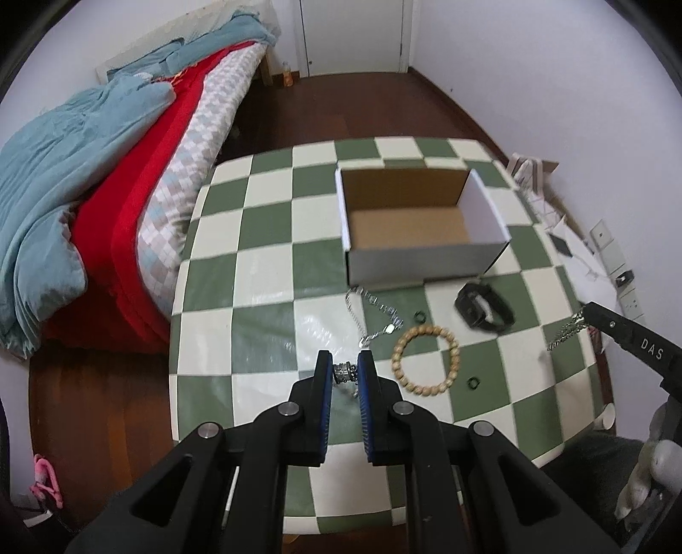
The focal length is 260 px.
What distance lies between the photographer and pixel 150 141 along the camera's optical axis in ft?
1.430

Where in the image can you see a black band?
(484,307)

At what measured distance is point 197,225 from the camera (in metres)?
0.355

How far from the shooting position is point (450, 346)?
0.262m

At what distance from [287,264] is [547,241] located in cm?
40.5

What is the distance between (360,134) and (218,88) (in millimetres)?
769

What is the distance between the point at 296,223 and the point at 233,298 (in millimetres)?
131

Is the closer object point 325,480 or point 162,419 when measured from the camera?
point 325,480

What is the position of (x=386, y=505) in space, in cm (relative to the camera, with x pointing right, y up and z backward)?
(4.3, -21.5, -19.2)

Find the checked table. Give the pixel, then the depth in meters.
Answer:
(264, 277), 0.310 meters

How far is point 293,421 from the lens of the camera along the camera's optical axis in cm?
6.9

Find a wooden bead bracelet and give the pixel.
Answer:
(426, 360)

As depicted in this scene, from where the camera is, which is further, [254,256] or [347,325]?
[254,256]

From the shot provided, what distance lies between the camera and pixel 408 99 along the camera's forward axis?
140.7 centimetres

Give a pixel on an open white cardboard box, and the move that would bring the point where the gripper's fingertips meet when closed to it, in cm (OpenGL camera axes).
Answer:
(421, 222), offset (10.7, 12.7, -20.7)

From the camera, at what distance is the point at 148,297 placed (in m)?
0.354

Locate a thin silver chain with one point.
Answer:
(375, 315)

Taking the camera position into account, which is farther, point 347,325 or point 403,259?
point 347,325

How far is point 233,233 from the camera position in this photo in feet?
1.126

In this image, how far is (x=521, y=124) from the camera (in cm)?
80.4

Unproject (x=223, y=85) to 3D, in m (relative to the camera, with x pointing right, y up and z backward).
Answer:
(-0.433, 0.736, -0.651)

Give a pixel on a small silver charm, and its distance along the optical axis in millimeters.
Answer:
(345,372), 124 millimeters

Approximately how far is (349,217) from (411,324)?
0.538 ft
